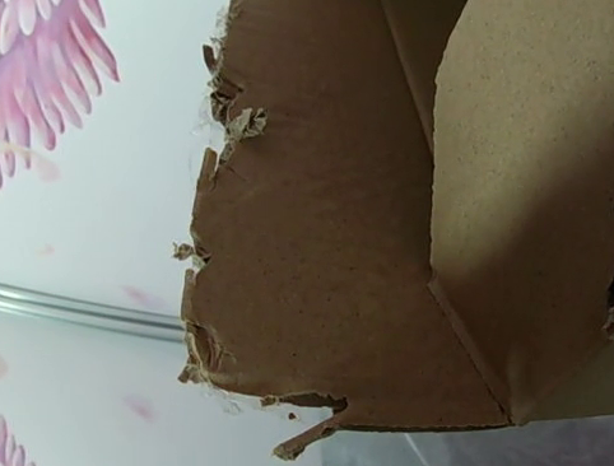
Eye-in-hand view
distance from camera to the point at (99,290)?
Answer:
approx. 74.1 centimeters
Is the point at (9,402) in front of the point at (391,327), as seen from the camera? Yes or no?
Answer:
no
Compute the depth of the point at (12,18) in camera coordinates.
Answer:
approx. 37.9 centimeters
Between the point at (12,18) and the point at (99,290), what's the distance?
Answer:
approx. 45.1 centimeters
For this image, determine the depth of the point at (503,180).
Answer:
approx. 9.6 centimeters
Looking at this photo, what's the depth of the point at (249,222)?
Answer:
approx. 11.4 centimeters
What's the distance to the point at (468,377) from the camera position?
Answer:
approx. 10.3 centimeters
